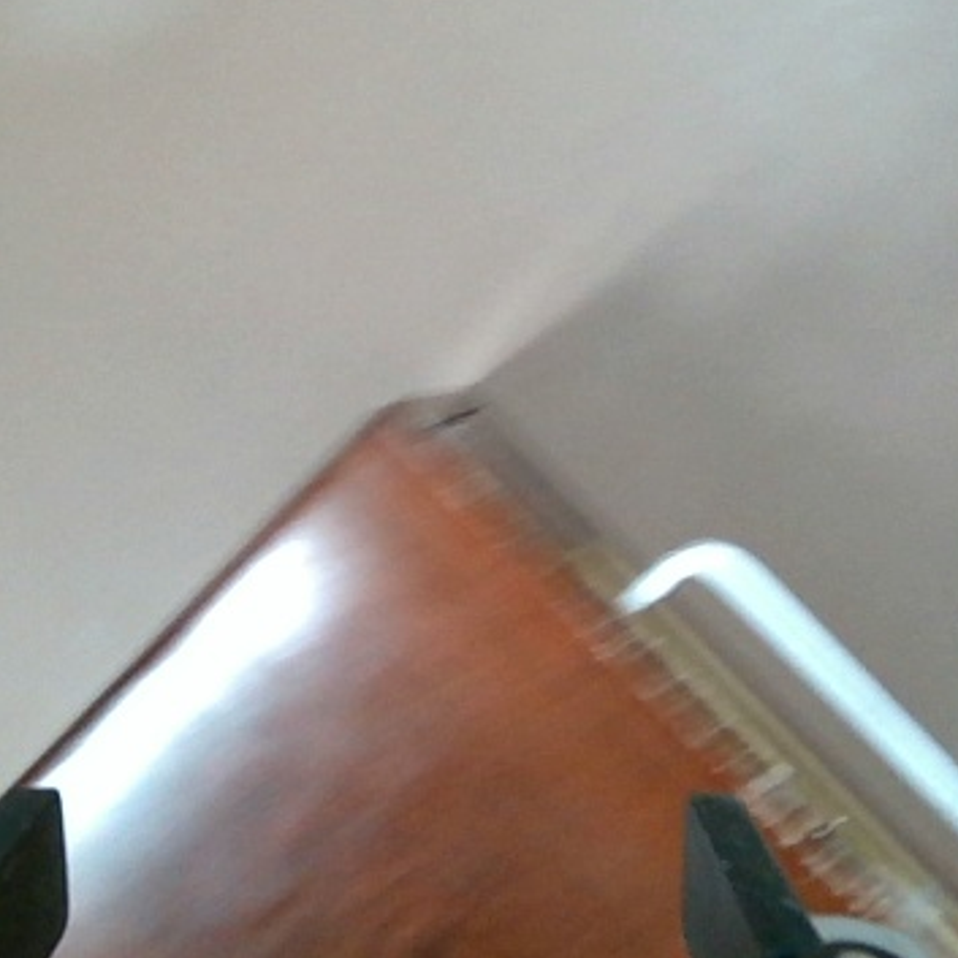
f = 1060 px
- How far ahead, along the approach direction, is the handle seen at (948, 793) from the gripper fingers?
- About 30.1 centimeters.
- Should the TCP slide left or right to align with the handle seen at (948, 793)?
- Right.
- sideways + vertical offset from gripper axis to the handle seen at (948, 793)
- Right 24.0 centimeters, down 12.0 centimeters.
